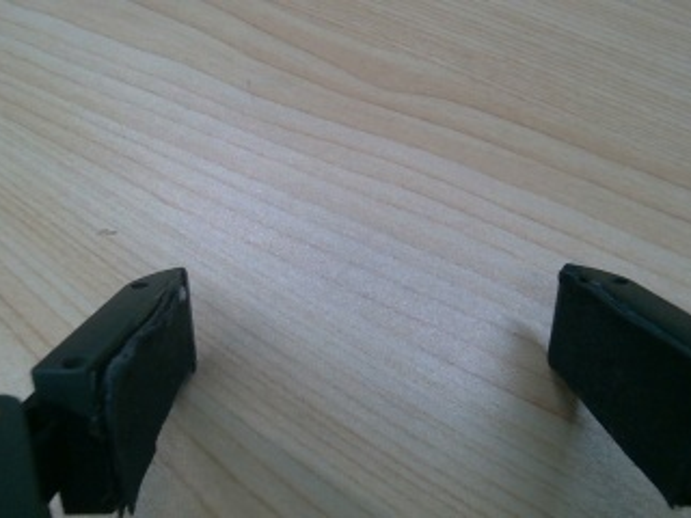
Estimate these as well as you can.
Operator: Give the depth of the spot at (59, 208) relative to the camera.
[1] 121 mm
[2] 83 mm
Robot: 1
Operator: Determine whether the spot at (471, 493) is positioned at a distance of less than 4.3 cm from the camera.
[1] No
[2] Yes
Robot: 1
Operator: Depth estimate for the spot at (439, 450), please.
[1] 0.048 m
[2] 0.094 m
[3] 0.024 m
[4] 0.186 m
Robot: 2
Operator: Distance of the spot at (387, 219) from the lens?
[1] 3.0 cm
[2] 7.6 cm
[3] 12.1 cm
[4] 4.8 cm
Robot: 3
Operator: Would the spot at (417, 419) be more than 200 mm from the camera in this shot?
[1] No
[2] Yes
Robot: 1
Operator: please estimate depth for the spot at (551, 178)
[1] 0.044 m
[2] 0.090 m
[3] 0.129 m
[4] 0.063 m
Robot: 3
